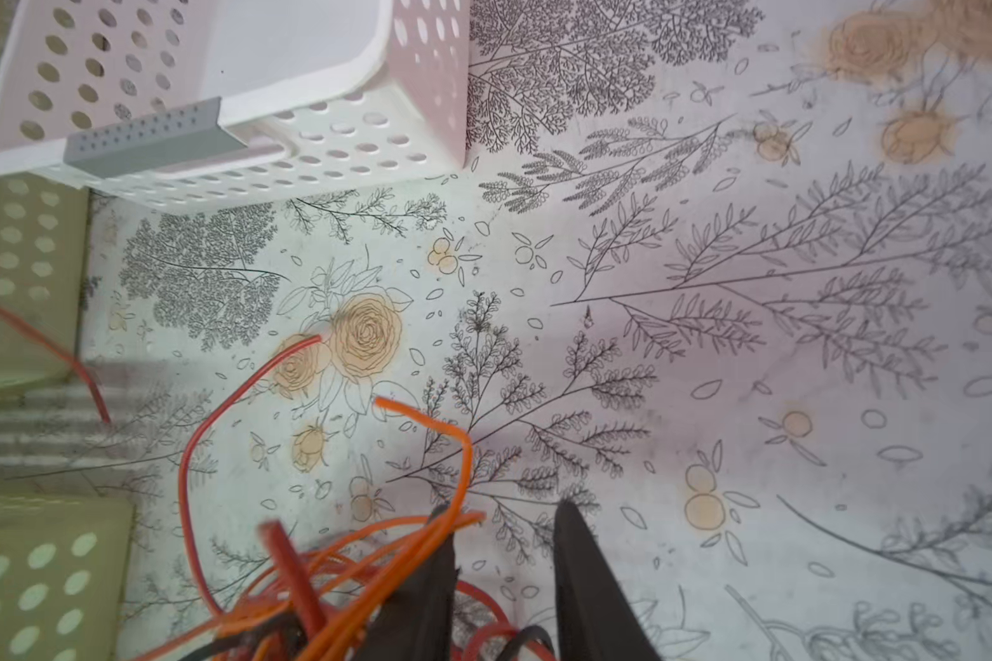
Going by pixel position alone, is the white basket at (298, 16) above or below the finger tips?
above
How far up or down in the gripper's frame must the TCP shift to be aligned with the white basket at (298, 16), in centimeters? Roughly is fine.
11 cm up
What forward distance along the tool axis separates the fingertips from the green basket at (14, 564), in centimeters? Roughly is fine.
5 cm
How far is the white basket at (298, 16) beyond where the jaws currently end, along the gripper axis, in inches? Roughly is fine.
10 in
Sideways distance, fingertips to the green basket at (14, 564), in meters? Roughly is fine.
0.20 m to the left
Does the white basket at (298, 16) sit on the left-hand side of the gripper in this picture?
yes
